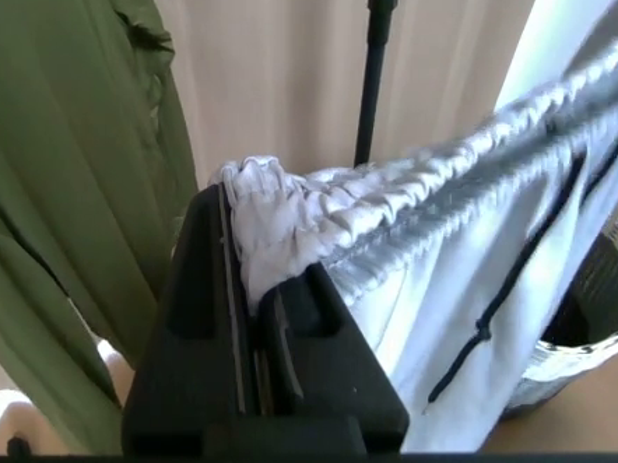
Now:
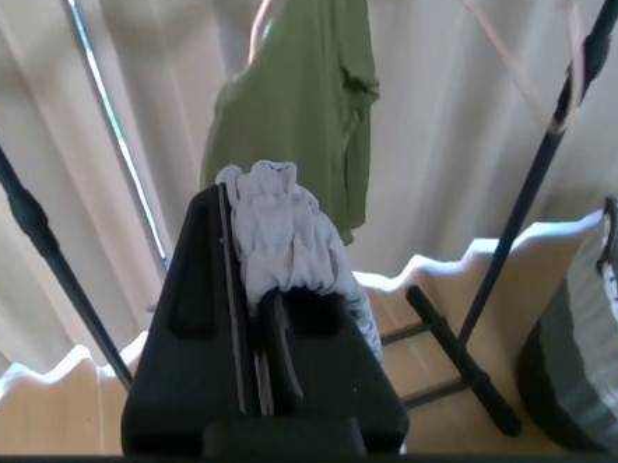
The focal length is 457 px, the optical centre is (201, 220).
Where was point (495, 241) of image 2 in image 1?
hidden
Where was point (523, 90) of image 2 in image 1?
[343, 52]
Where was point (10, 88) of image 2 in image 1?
out of view
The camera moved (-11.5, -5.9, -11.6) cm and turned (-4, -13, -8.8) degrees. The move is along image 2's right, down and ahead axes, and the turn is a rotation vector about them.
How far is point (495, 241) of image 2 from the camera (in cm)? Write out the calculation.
Same point in image 1: hidden, so can't triangulate
Estimated depth: about 114.6 cm
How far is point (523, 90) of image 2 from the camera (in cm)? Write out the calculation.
Same point in image 1: (343, 52)
Lens distortion: small
Corrected for the turn = (343, 52) rotated by (4, 13, 8.8) degrees = (505, 29)
Shift in y = 29 - 90 = -61 px
Pixels from centre = 29 - 220 = -191 px
Depth = (focal length * move down - pixels from centre * move ahead) / shift = (457 * (-5.9) - (-191) * (-11.6)) / (-61) = (-2696.3 - 2215.6) / (-61) = -4911.9 / (-61) = 80.5 cm
